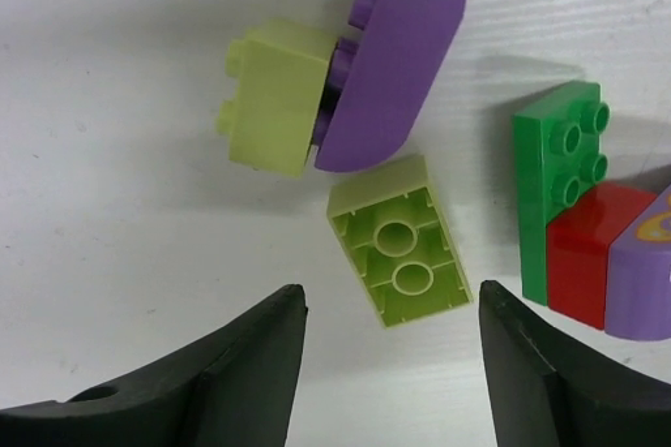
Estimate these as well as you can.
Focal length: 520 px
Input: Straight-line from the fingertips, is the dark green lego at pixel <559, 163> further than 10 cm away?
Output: No.
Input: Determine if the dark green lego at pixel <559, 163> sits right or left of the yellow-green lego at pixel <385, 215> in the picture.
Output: right
